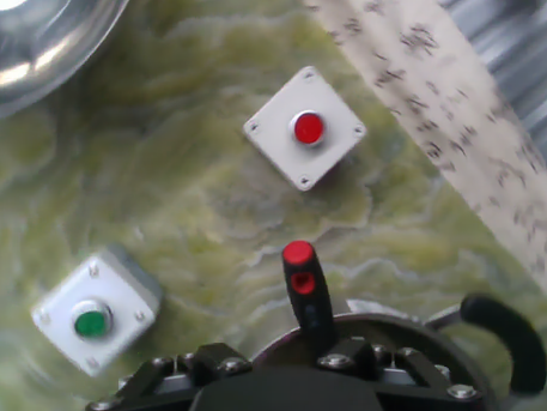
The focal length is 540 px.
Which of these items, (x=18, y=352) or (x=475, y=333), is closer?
(x=18, y=352)

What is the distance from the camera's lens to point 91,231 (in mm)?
506

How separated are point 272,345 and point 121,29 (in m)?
0.306

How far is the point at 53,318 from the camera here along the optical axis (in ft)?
1.445

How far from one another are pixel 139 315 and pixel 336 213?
0.205 m

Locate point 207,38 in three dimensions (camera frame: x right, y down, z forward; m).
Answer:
(-0.060, -0.152, 0.495)

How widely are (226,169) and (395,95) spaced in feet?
0.576

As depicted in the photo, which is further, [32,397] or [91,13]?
[32,397]

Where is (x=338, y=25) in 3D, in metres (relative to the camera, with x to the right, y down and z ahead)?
(0.060, -0.167, 0.500)

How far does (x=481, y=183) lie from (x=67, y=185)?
15.55 inches

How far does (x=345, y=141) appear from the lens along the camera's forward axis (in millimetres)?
435

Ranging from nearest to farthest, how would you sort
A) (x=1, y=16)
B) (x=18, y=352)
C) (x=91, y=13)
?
(x=91, y=13), (x=1, y=16), (x=18, y=352)

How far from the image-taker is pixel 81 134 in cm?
49.5

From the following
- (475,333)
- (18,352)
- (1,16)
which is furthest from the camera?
(475,333)

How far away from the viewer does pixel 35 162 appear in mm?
494

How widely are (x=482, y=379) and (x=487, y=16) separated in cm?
33.8

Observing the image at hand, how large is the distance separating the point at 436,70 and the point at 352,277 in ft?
0.712

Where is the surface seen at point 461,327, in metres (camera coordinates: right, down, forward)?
(0.192, 0.124, 0.547)

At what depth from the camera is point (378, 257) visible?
0.533 meters

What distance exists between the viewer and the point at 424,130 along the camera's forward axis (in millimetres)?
518

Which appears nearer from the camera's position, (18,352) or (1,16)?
(1,16)

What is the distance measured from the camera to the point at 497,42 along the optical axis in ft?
1.719

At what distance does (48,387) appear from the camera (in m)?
0.518
